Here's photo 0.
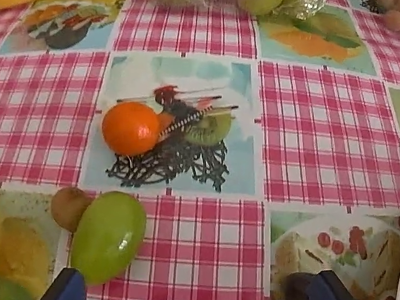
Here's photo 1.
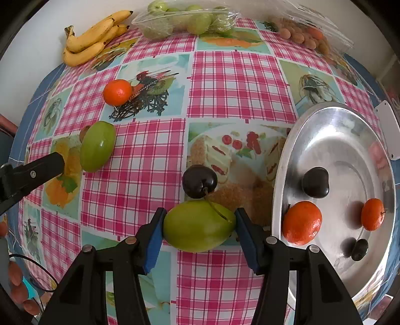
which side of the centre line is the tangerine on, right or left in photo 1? Right.
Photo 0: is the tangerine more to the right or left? Left.
